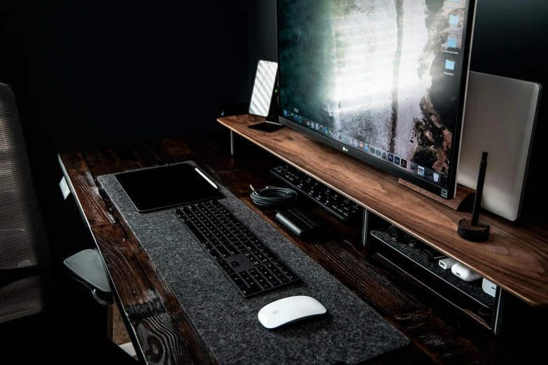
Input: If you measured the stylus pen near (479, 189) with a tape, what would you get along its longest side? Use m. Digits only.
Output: 0.13
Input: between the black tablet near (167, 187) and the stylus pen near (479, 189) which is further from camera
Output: black tablet
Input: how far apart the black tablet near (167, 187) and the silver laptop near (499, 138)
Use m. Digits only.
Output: 0.88
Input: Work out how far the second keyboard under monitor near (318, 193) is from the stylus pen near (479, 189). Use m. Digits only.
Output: 0.51
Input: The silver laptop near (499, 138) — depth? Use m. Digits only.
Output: 1.44
